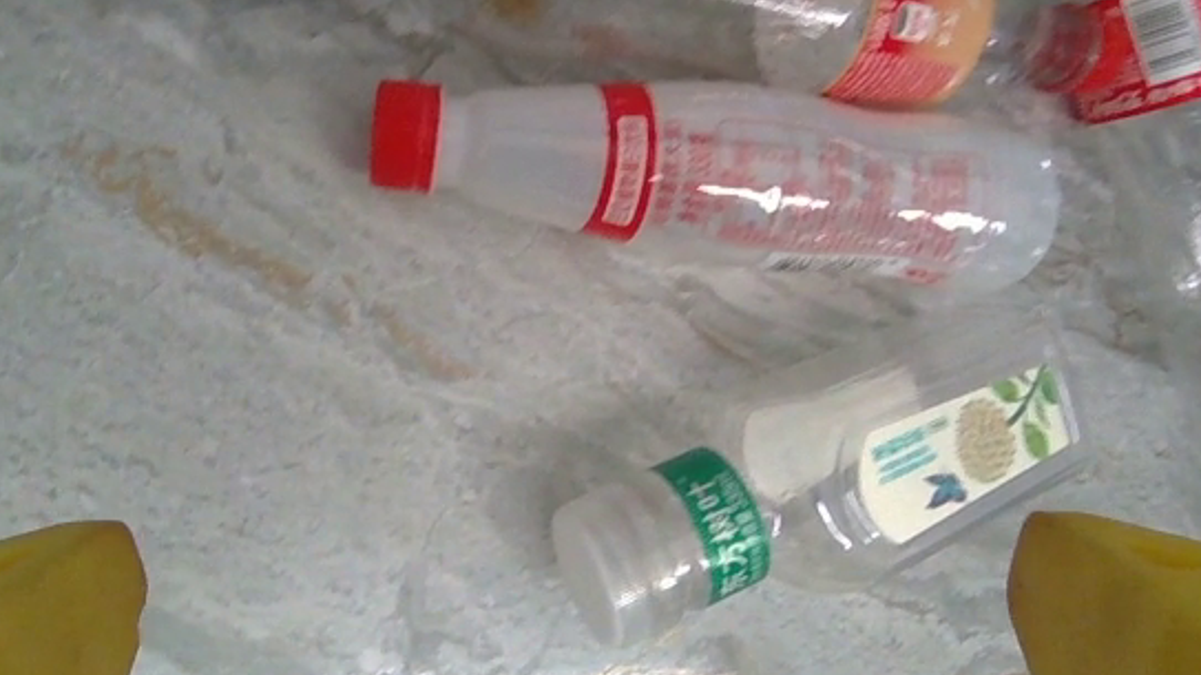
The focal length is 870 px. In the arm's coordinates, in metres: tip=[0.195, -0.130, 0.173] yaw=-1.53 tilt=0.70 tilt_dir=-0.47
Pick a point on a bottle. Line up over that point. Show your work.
Bottle: pixel (890, 443)
Going straight down, the gripper lands at: (352, 445)
Offset right in the picture ≈ 0.137 m
Offset up in the picture ≈ 0.000 m
Picture right, in the arm's axes = (cos(yaw), sin(yaw)) = (cos(-1.53), sin(-1.53)) = (0.041, -0.999)
Picture up, in the arm's axes = (-sin(yaw), cos(yaw)) = (0.999, 0.041)
Move = offset right × picture right + offset up × picture up = 0.137 × (0.041, -0.999) + 0.000 × (0.999, 0.041) = (0.006, -0.137) m
New position = tip + move = (0.195, -0.130) + (0.006, -0.137) = (0.201, -0.267) m
Length of the move = √(0.006² + (-0.137)²) = 0.137 m
Lined up to begin with (within 0.02 m)? 0.137 ≥ 0.02, so no
